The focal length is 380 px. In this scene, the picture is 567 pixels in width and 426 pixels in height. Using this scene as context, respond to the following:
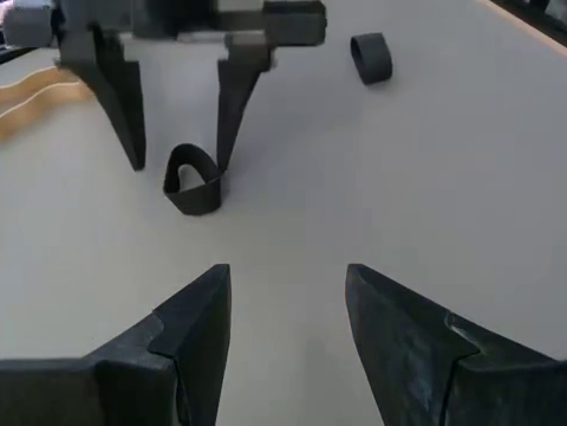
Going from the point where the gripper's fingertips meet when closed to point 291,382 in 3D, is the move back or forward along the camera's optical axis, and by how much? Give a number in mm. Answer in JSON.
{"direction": "forward", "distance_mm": 70}

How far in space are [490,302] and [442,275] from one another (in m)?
0.025

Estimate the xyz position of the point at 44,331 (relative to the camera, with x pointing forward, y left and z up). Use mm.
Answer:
(201, 134, -66)

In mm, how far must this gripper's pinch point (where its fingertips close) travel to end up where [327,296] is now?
99

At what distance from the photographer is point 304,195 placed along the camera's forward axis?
0.243m

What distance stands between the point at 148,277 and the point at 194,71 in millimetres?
198

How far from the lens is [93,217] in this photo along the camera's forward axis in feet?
0.807

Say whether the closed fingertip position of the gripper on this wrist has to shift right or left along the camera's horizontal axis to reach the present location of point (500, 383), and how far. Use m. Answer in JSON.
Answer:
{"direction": "right", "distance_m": 0.026}

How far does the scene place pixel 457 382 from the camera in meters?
0.059

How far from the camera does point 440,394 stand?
0.064 meters

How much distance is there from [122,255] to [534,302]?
0.224 meters

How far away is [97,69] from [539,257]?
0.259m

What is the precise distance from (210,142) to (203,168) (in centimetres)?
3.3

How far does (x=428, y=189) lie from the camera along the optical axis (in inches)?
9.39

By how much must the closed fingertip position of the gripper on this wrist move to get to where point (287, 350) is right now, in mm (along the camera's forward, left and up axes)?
(79, -1, -48)

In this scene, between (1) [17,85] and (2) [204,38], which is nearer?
(2) [204,38]

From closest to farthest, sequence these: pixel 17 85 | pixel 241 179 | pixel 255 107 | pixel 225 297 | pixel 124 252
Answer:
pixel 225 297
pixel 124 252
pixel 241 179
pixel 255 107
pixel 17 85

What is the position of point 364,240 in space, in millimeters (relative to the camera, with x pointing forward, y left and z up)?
(221, -45, -16)

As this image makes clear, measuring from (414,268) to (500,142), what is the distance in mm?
112

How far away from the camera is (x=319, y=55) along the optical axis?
12.94 inches

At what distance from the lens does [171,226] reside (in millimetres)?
237

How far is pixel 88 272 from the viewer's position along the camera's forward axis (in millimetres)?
222

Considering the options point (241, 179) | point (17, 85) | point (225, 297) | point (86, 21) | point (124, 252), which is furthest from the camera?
point (17, 85)

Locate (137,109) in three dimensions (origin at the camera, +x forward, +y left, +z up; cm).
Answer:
(24.3, 9.6, 6.8)

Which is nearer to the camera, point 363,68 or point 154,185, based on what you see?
point 154,185

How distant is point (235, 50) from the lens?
20.5 centimetres

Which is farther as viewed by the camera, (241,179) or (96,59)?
(241,179)
